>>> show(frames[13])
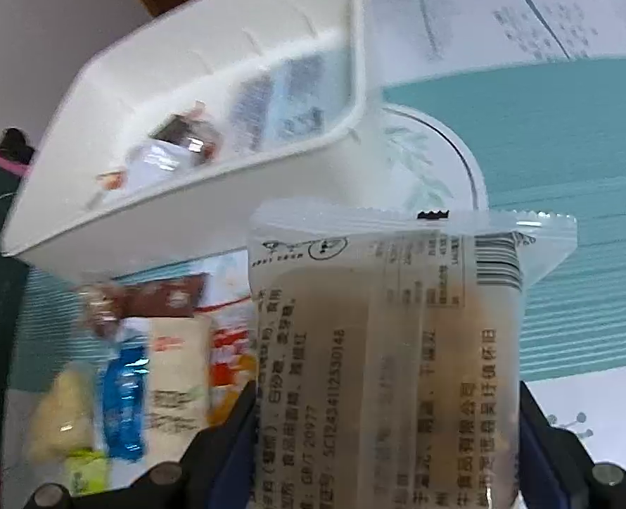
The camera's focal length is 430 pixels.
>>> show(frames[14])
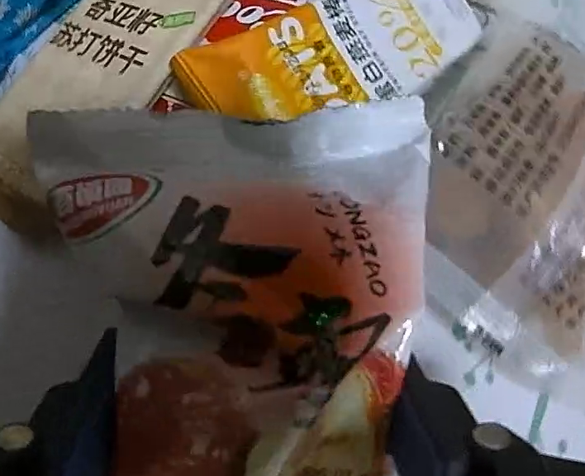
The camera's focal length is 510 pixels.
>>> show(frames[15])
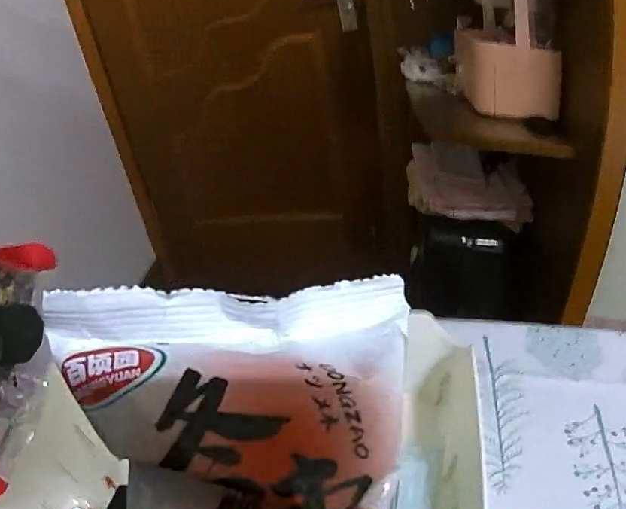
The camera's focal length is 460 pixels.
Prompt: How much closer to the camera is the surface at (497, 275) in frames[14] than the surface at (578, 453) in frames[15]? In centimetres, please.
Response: 18.2 cm

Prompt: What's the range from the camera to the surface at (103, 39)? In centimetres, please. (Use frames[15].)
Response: 123.9 cm

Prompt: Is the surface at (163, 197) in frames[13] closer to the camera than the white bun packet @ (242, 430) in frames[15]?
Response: no

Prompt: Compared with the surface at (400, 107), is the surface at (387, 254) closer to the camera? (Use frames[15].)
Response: no

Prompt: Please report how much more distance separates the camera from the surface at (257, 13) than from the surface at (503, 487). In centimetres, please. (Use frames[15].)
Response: 90.0 cm

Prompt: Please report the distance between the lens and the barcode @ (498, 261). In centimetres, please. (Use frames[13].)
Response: 9.8 cm

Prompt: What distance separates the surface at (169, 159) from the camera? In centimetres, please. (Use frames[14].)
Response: 8.0 cm

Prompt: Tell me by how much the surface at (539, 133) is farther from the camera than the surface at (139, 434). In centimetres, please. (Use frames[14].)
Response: 3.5 cm

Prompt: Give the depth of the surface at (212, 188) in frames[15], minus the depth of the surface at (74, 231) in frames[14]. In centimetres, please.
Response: 145.0 cm

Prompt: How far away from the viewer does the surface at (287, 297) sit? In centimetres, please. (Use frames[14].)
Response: 8.8 cm

